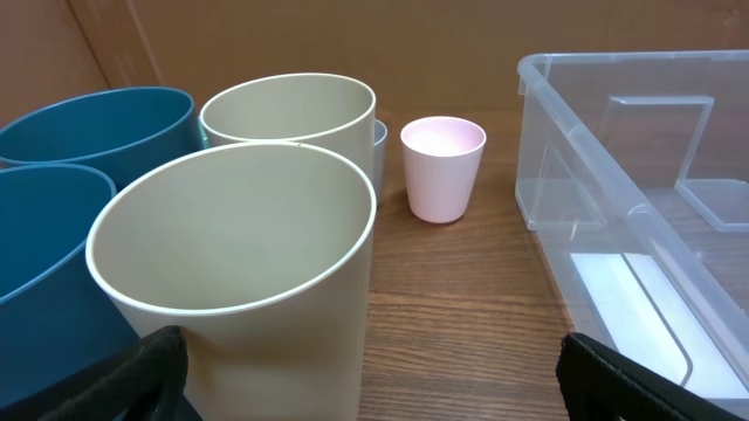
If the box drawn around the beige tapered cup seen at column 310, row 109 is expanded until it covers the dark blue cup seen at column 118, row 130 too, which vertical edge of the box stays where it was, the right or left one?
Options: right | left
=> right
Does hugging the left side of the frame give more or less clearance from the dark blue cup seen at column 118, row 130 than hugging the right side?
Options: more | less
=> less
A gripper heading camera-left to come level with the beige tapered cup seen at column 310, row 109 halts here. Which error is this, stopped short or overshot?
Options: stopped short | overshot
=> stopped short
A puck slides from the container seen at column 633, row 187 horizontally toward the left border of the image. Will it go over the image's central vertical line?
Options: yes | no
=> yes
